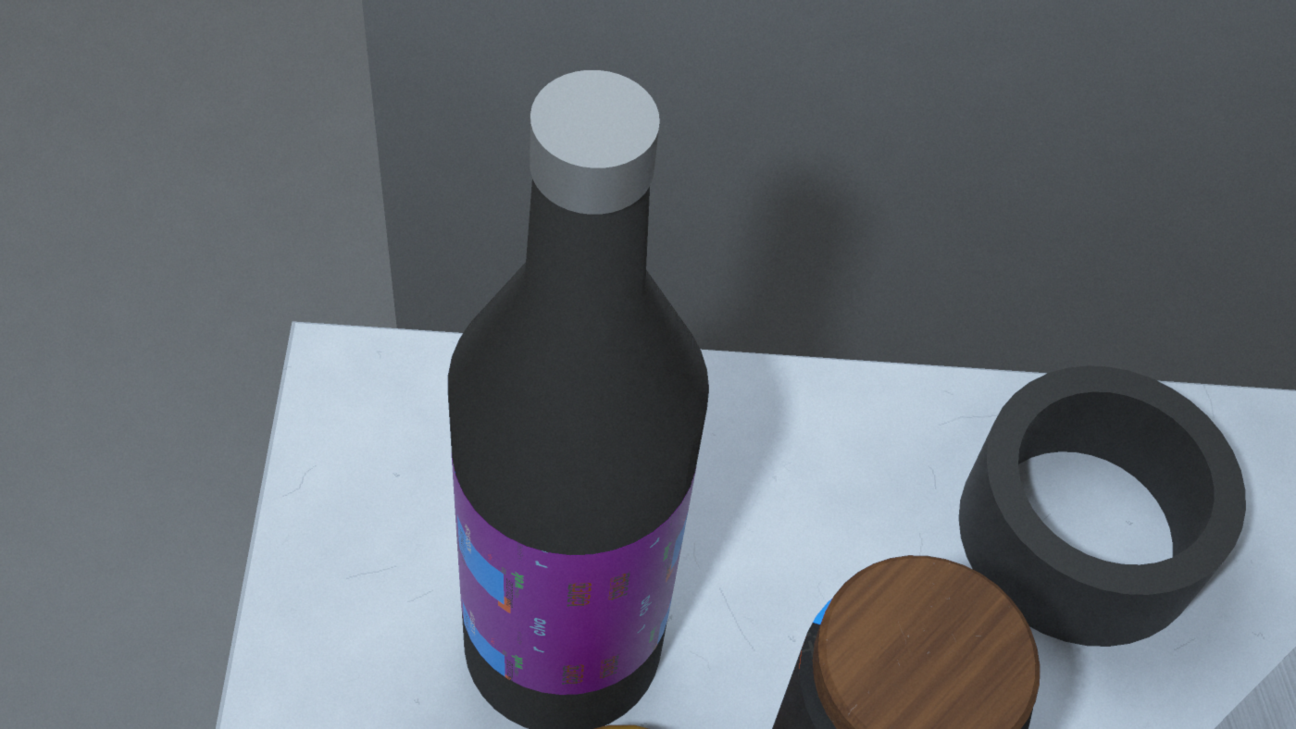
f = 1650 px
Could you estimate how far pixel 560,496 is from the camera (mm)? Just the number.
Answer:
459
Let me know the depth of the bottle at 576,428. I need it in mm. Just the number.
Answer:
446
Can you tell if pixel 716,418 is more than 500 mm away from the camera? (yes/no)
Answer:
Yes
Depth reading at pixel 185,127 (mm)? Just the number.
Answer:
1907
